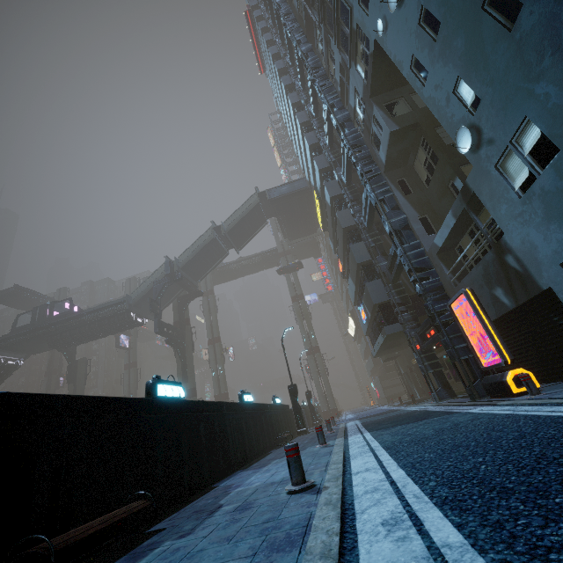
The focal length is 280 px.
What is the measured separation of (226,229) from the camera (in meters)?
35.5

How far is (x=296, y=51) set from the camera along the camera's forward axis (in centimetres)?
2258

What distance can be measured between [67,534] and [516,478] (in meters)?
4.53

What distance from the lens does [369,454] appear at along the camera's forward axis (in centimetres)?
555

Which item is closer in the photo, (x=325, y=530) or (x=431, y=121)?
(x=325, y=530)

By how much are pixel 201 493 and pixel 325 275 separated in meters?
54.4

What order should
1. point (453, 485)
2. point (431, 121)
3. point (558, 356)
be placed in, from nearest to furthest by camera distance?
point (453, 485)
point (558, 356)
point (431, 121)

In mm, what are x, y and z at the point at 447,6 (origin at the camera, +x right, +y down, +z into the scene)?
(5076, -8415, 8617)

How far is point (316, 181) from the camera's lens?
2802cm

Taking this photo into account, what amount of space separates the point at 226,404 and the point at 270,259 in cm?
4603

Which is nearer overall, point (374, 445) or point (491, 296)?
point (374, 445)

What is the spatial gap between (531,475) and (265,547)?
2.47m

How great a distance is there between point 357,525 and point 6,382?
107 m

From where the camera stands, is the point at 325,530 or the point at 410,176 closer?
the point at 325,530

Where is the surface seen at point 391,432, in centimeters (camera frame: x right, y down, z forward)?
(310, 424, 790)

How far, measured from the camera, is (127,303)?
33.2m

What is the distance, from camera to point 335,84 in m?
21.6

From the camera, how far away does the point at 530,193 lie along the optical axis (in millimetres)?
7734

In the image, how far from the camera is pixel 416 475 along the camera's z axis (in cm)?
341

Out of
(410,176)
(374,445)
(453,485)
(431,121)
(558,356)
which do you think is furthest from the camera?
(410,176)

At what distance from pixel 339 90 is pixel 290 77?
9.93 meters

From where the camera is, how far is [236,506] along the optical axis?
423cm

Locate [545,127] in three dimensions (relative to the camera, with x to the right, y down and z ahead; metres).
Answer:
(6.37, -3.72, 6.78)
